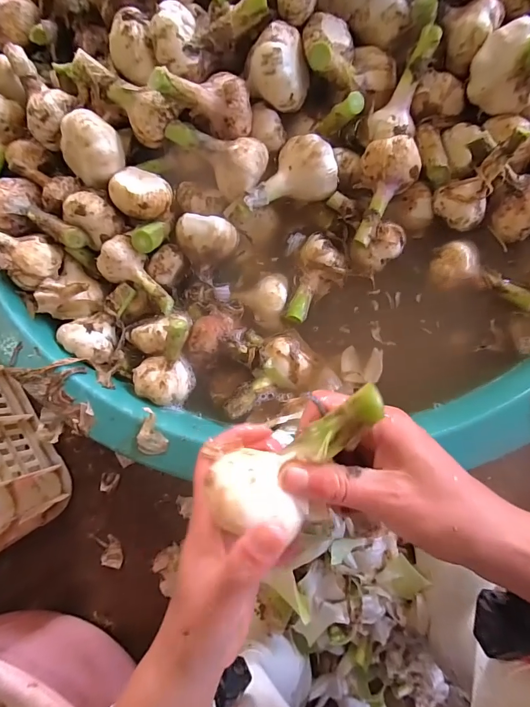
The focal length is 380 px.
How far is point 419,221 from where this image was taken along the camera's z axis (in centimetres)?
36.5

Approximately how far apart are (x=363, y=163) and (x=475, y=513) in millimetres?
301

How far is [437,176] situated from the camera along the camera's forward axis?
351 millimetres

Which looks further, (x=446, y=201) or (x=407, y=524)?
(x=446, y=201)

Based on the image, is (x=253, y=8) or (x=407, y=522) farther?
(x=253, y=8)

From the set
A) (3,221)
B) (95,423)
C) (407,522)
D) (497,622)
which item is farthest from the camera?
(3,221)

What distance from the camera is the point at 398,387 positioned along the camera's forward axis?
365 mm

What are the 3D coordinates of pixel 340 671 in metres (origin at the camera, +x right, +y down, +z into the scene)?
(0.092, 0.385, 0.460)

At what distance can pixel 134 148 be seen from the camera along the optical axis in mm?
388

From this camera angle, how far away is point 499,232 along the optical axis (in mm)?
351

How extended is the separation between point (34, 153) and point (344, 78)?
31.1cm

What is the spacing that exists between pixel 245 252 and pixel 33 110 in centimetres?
23.1

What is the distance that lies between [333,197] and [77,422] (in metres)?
0.311

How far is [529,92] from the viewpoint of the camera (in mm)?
329

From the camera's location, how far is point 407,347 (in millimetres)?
366

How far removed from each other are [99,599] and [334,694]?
331 mm

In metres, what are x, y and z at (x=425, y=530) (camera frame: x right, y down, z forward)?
(0.082, 0.090, 0.193)

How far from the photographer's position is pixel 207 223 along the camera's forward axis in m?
0.345

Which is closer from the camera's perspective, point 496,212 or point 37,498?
point 496,212

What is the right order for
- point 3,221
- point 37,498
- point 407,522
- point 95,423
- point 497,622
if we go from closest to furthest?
1. point 407,522
2. point 497,622
3. point 95,423
4. point 3,221
5. point 37,498

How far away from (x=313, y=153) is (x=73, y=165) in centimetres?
23.2

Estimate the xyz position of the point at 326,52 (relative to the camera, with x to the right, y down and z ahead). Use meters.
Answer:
(0.051, -0.250, 0.316)

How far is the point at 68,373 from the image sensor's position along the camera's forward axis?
1.106 feet
